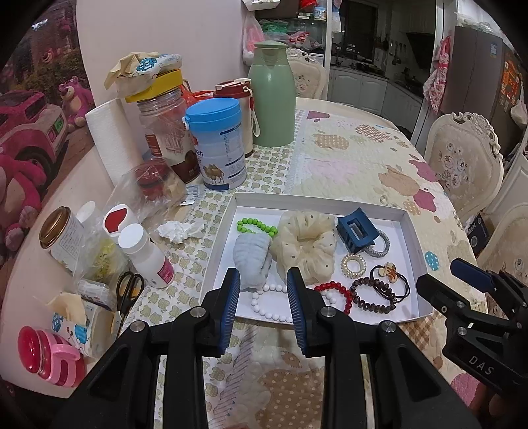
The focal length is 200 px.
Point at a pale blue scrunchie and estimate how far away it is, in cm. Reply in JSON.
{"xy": [252, 256], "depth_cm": 26.8}
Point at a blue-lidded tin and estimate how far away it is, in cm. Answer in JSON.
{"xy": [216, 145], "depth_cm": 33.3}
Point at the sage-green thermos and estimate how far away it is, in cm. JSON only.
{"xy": [271, 96], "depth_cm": 41.5}
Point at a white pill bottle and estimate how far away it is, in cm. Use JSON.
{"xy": [148, 254], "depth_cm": 23.3}
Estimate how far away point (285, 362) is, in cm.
21.0
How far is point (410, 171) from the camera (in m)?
0.455
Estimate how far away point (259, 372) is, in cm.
20.3
